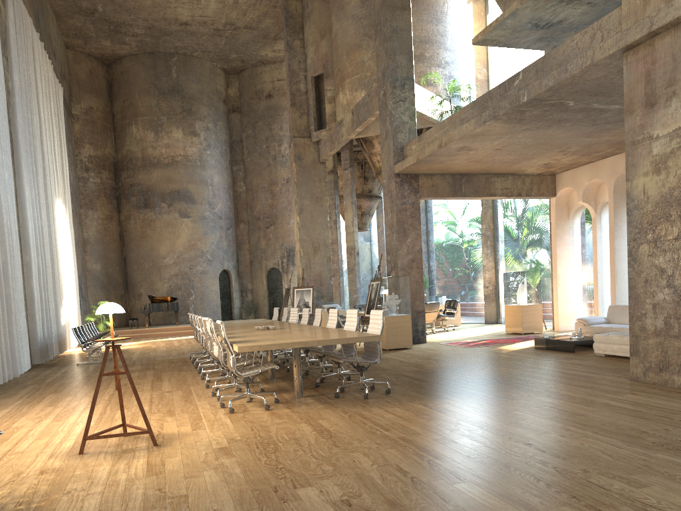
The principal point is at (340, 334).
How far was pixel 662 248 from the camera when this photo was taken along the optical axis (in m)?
6.51

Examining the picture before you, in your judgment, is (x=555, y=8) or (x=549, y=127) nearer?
(x=549, y=127)

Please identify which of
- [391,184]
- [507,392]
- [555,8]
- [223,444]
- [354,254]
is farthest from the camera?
[354,254]

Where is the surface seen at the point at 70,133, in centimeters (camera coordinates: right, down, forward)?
(-1032, -767, 2231)

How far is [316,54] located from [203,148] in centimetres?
796

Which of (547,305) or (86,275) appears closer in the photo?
(86,275)

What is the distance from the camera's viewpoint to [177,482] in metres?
4.07

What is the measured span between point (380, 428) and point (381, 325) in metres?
1.93

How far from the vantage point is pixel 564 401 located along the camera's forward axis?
6068mm

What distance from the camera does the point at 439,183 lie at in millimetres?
13391

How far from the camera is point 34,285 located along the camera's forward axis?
12.8 m

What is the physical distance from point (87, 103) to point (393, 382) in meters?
21.8

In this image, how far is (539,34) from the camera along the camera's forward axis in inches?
457

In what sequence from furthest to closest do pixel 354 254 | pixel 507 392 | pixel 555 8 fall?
pixel 354 254 > pixel 555 8 > pixel 507 392

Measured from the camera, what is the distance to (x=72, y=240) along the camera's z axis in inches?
757

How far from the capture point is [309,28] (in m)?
19.1

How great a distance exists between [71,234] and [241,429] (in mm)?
16243

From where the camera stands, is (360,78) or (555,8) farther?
(360,78)

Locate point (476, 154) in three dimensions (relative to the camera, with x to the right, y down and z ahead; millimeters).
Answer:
(2693, -3573, 11571)

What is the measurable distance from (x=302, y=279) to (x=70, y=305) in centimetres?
695

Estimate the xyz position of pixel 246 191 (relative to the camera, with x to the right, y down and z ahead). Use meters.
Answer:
(-4.39, -6.65, 27.25)

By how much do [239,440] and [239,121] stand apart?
2466 centimetres

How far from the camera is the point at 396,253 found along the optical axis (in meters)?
13.2
